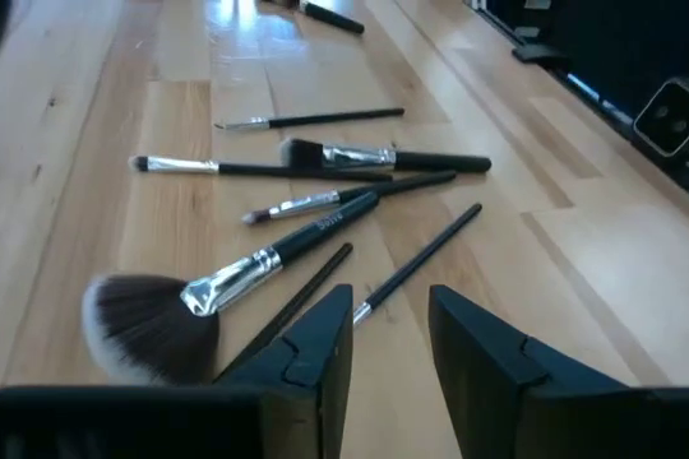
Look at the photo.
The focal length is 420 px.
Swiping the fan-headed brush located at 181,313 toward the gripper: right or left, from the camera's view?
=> Right
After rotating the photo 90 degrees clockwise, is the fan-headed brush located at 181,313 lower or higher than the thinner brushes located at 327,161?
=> Higher
